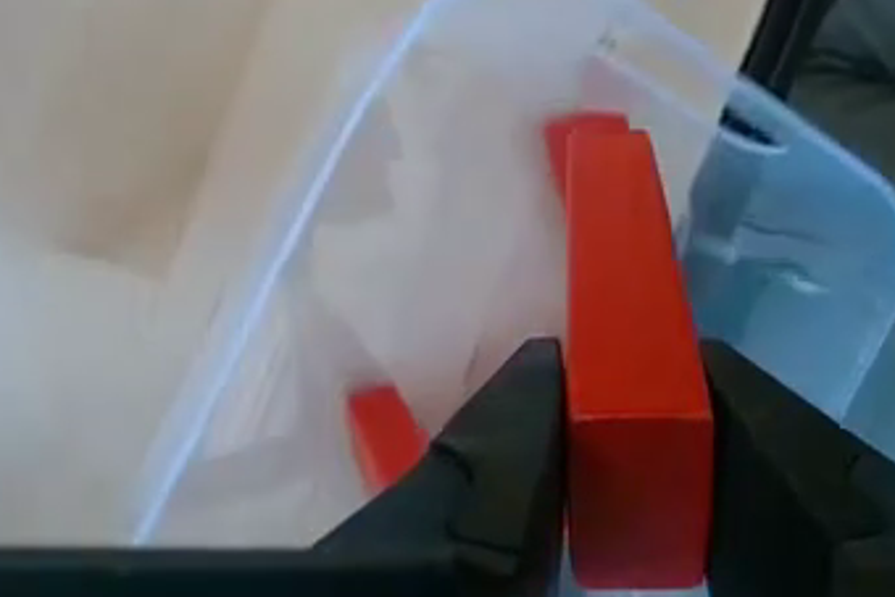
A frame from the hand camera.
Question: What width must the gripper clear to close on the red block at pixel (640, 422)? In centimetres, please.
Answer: 1.4 centimetres

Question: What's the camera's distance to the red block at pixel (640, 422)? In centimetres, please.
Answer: 8.4 centimetres

